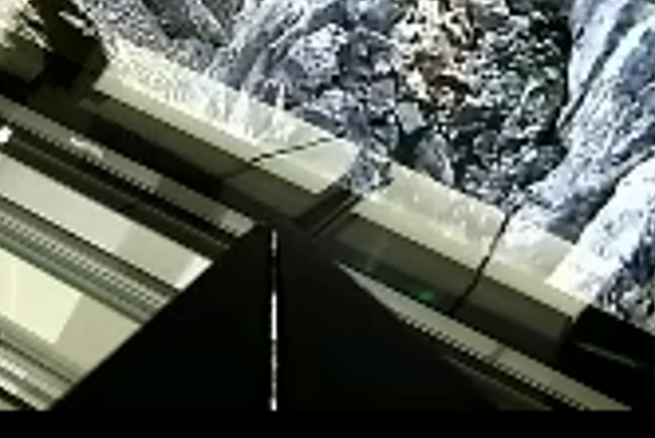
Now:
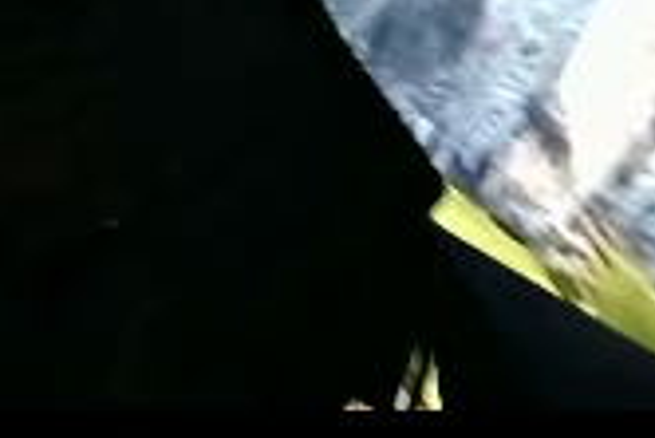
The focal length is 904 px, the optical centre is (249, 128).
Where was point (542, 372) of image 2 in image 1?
on the gripper
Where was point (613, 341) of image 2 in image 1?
on the gripper
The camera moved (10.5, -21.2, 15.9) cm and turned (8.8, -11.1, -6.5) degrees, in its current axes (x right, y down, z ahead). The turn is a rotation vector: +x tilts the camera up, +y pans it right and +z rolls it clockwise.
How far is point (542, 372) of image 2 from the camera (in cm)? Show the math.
Same point in image 1: it moves with the camera, so can't triangulate
Estimated depth ≈ 10.8 cm
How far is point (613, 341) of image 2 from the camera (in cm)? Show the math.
Same point in image 1: it moves with the camera, so can't triangulate
Estimated depth ≈ 11.5 cm
